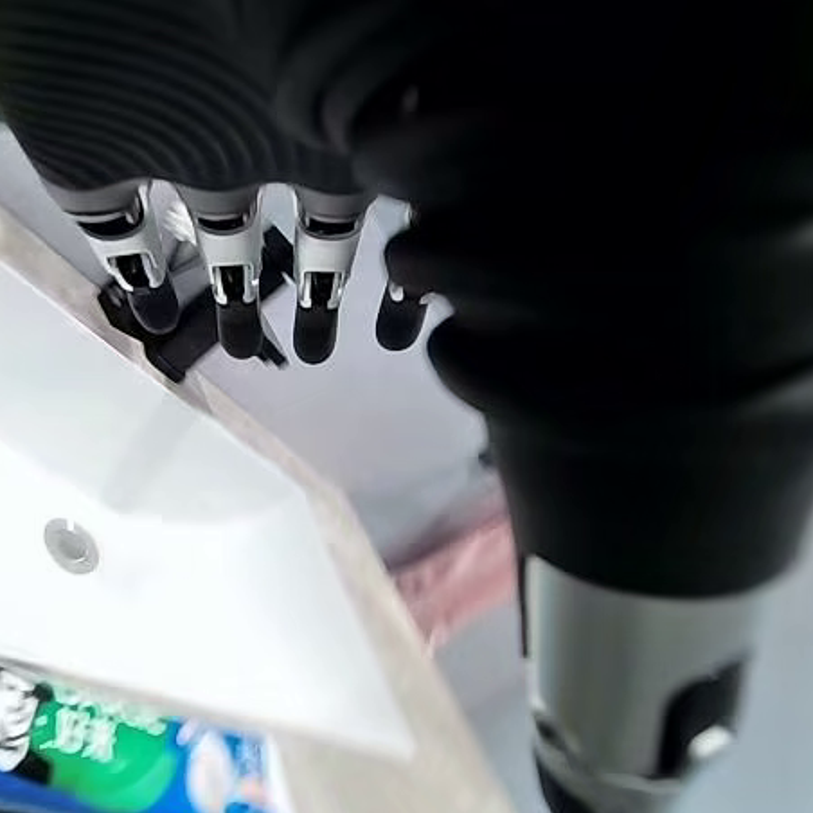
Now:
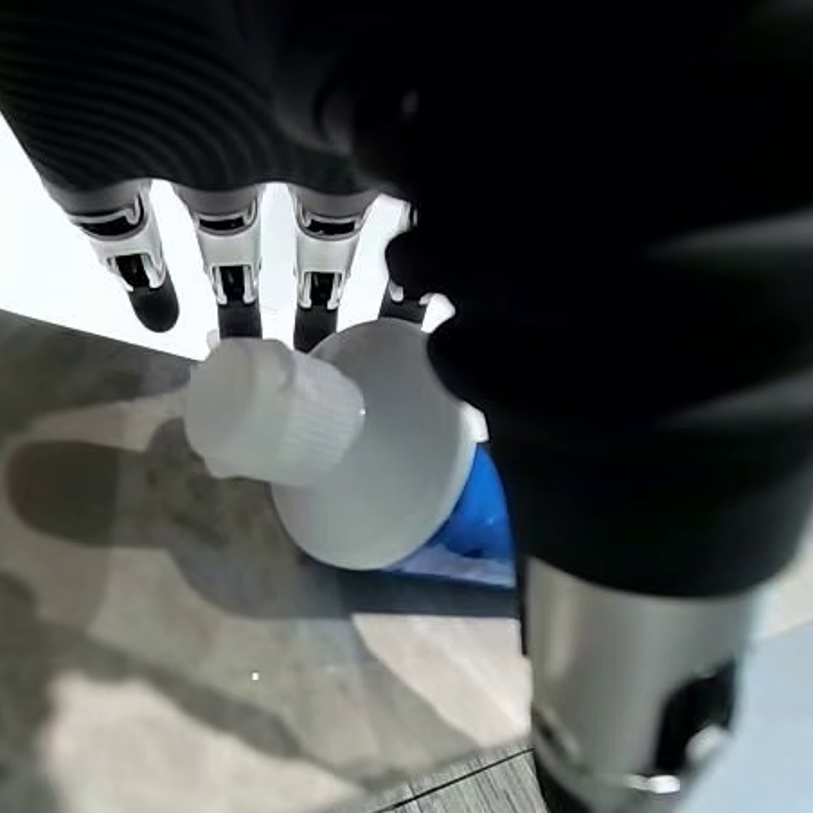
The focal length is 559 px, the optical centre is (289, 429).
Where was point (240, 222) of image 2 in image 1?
on the gripper
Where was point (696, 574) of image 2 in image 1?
on the gripper
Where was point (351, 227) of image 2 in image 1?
on the gripper
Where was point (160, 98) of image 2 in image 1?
on the gripper
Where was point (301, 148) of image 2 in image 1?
on the gripper
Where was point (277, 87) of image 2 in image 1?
on the gripper
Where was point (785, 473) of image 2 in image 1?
on the gripper
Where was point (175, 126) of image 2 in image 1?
on the gripper
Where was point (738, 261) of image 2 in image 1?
on the gripper
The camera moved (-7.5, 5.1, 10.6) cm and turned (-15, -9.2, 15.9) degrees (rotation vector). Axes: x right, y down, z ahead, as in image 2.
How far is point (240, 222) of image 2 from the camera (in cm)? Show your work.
Match in image 1: it moves with the camera, so can't triangulate
Depth by eye ≈ 12.7 cm
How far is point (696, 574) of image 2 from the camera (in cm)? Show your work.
Match in image 1: it moves with the camera, so can't triangulate
Depth by eye ≈ 6.9 cm
